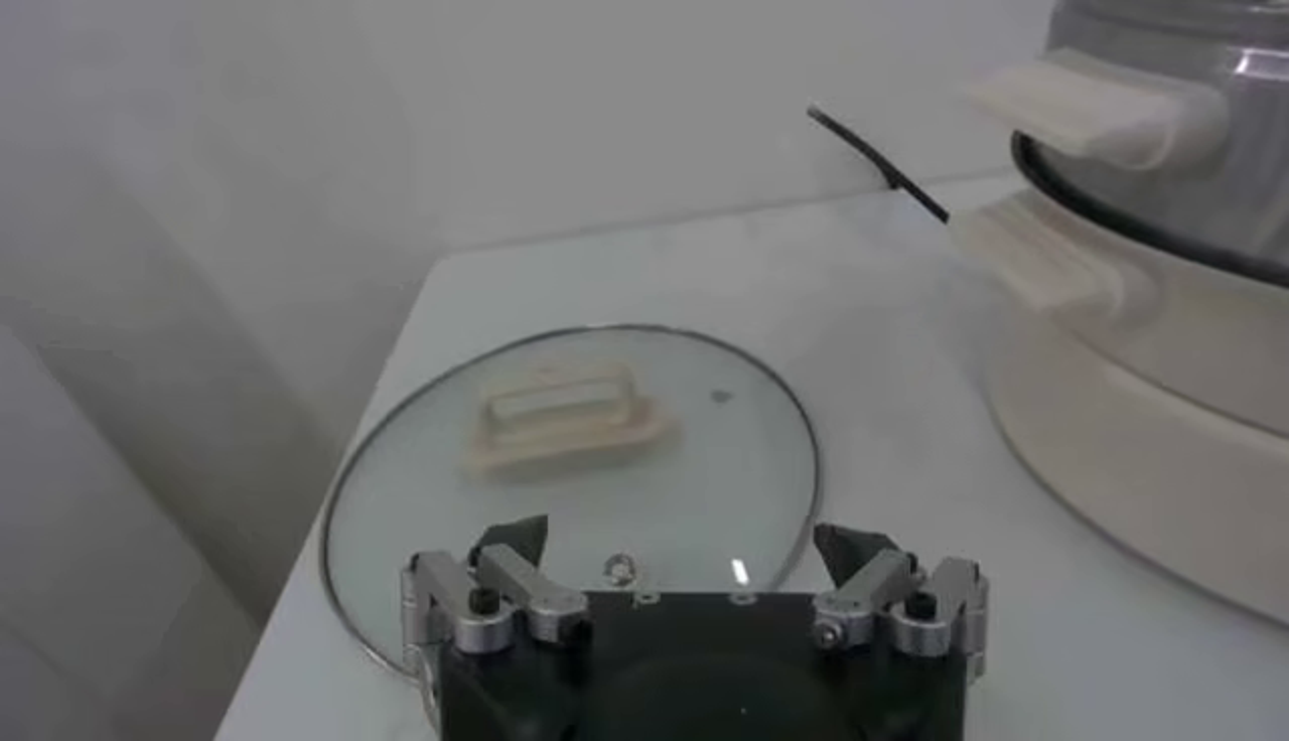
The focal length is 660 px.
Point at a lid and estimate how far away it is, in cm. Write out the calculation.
Pixel: (629, 431)
Opposite edges: (324, 531), (810, 429)
Size in the image = √((810 - 324)² + (531 - 429)²) = 497 px
Physical size ≈ 28.1 cm
Distance = focal length · physical size / size in the image = 660 · 28.1 / 497 = 37.3 cm
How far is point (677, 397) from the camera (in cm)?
42.3
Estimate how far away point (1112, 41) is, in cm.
23.6
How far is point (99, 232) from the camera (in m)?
0.600
